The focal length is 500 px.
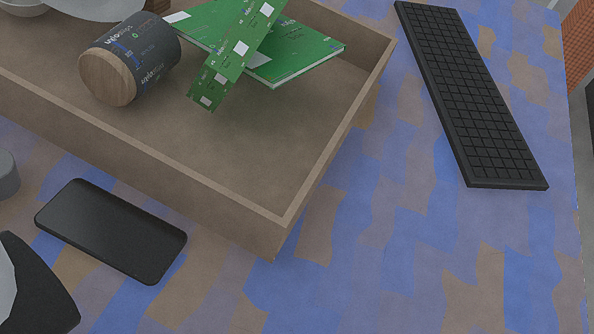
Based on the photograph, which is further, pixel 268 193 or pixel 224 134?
pixel 224 134

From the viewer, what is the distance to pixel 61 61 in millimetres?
670

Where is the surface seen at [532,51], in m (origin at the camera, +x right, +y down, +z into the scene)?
(0.459, -0.226, 0.980)

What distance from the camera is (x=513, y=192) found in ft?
2.36

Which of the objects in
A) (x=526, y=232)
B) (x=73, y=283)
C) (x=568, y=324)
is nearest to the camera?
(x=73, y=283)

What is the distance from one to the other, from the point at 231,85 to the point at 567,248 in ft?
1.63

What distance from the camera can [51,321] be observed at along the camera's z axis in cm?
29.2

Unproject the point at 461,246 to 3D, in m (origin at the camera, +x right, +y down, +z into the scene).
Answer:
(0.208, 0.100, 0.636)

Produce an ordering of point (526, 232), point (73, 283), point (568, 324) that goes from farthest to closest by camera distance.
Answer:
point (526, 232)
point (568, 324)
point (73, 283)

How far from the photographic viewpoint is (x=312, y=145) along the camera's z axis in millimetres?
681

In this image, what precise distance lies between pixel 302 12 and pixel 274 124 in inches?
8.46

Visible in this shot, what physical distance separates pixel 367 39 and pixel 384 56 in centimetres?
6.4

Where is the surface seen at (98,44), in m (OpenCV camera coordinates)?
(-0.236, -0.146, 0.596)

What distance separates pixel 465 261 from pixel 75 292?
0.45 metres

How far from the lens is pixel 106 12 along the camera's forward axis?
0.67 metres

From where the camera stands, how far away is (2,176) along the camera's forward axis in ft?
1.66

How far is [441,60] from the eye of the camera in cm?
85.7

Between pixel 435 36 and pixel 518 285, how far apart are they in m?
0.47

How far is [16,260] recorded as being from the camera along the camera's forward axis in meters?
0.29

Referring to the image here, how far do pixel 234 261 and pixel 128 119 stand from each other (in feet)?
0.77

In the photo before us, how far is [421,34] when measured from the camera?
89.5cm
